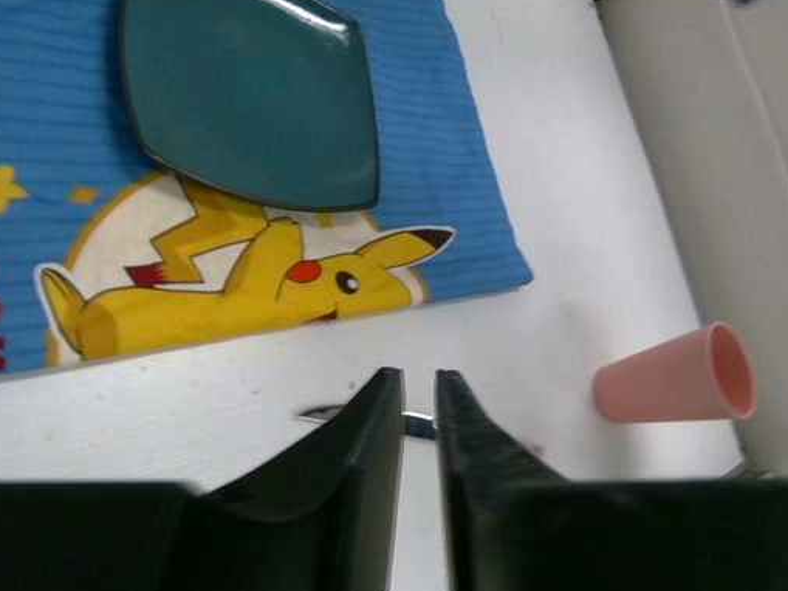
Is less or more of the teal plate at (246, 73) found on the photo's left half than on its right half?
more
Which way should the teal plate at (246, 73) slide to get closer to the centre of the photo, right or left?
right
